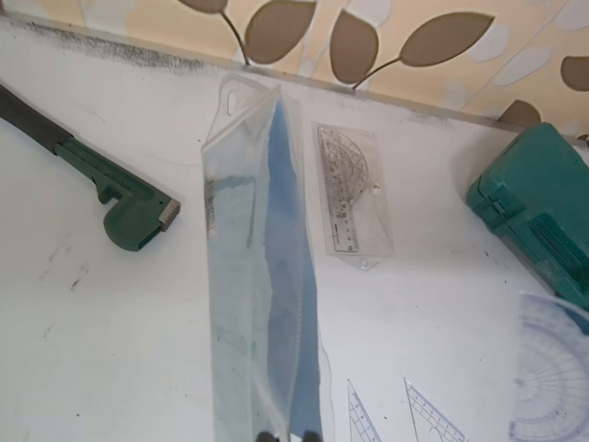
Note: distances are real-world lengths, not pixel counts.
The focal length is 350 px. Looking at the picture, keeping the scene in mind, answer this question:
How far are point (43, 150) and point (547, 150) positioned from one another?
0.612m

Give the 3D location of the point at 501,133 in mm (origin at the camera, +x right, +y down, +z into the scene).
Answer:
(333, -130, 584)

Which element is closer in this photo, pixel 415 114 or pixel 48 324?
pixel 48 324

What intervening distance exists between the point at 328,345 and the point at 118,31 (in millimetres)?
426

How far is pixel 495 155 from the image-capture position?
1.819ft

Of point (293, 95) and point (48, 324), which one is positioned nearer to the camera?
point (48, 324)

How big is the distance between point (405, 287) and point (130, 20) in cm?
43.6

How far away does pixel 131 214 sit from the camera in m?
0.310

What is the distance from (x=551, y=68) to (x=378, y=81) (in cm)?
26.3

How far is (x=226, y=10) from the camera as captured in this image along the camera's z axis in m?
0.437

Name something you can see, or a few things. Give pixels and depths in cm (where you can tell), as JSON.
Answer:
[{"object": "green plastic case", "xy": [566, 223], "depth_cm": 44.8}, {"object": "green pipe wrench", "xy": [82, 157], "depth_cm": 32.6}, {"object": "ruler set pouch", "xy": [254, 265]}]

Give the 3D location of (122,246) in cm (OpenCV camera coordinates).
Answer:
(-15.2, 2.2, 30.5)

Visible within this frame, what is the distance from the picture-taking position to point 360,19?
0.461 metres

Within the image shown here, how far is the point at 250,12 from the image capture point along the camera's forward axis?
0.442 metres

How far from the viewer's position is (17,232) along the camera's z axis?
293mm

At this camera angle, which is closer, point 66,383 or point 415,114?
point 66,383

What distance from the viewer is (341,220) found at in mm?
408

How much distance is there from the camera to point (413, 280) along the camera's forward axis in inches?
15.85
